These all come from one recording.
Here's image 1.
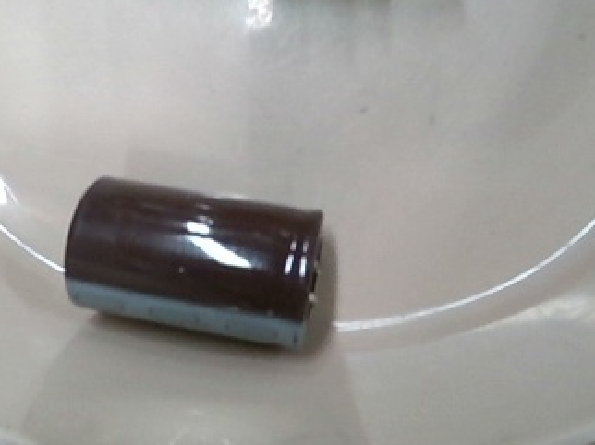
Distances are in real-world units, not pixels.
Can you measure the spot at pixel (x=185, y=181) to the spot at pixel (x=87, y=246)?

3.2 cm

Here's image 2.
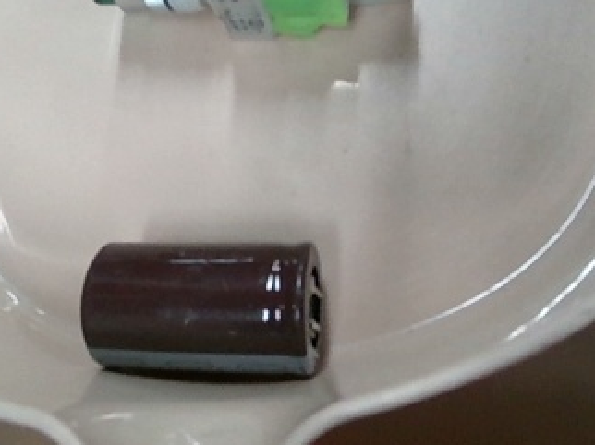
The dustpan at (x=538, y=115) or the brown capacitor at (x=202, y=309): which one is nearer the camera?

the brown capacitor

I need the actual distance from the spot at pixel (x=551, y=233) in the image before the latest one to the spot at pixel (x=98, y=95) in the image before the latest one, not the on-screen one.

11.0 cm

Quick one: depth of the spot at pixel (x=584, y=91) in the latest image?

15.7 cm

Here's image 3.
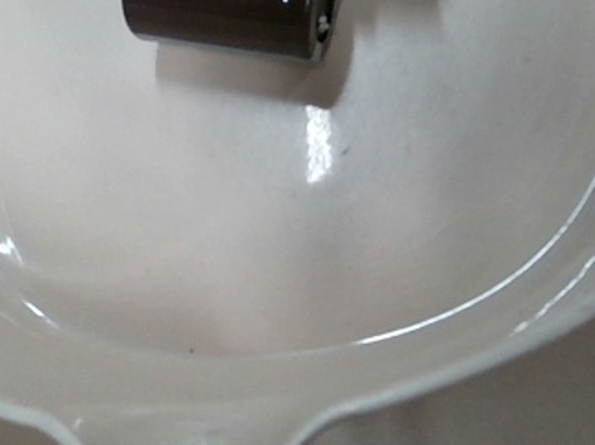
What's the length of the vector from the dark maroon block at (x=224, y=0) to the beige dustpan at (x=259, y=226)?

5.2 cm

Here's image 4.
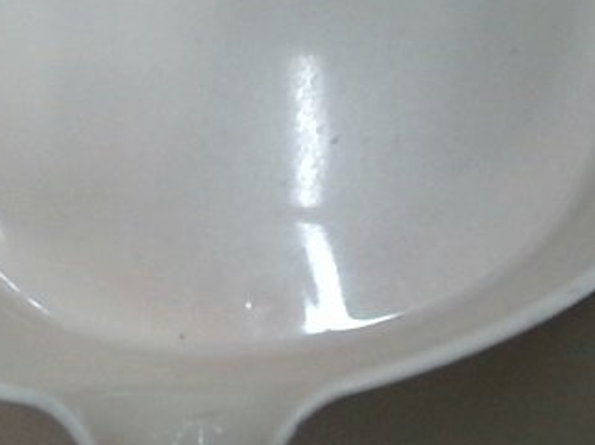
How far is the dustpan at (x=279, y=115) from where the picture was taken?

18.1 cm

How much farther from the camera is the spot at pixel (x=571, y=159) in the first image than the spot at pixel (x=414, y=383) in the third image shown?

5.3 cm

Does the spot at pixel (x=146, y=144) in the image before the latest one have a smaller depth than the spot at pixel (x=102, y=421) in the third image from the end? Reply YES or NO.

NO

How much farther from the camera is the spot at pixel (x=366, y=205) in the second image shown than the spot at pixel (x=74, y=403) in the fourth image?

3.8 cm

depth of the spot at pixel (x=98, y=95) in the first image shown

17.2 cm

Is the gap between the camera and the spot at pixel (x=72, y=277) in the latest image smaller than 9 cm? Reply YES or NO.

NO

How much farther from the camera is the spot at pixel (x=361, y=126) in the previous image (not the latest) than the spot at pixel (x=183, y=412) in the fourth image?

3.9 cm

